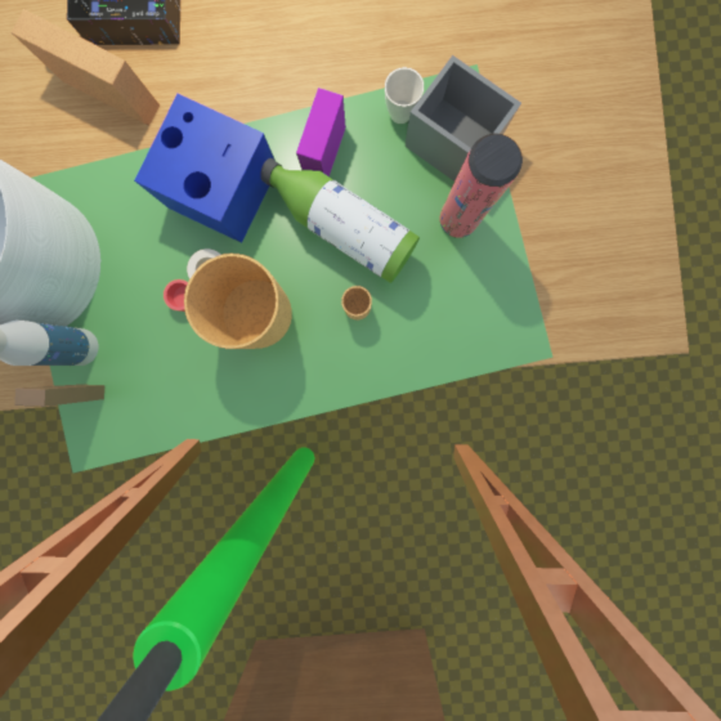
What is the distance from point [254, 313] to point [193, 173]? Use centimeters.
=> 17.9
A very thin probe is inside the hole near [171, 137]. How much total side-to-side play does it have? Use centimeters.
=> 2.8
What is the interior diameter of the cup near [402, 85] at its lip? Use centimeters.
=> 4.7
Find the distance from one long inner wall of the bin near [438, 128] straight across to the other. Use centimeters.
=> 7.4
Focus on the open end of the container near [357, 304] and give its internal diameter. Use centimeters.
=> 3.4
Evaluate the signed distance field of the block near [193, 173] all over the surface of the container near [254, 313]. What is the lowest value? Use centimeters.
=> 4.9
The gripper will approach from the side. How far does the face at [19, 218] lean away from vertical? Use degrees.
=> 1
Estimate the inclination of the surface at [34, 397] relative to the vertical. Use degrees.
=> 90
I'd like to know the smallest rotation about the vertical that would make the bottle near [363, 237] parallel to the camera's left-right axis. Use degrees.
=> 34
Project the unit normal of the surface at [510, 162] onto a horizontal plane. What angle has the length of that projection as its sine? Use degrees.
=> 1
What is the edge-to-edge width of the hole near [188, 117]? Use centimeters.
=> 1.4
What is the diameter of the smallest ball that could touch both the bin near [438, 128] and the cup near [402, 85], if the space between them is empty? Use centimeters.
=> 0.7
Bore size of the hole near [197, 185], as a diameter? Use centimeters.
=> 3.4
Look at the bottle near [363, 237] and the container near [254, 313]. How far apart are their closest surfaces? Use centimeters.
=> 8.0
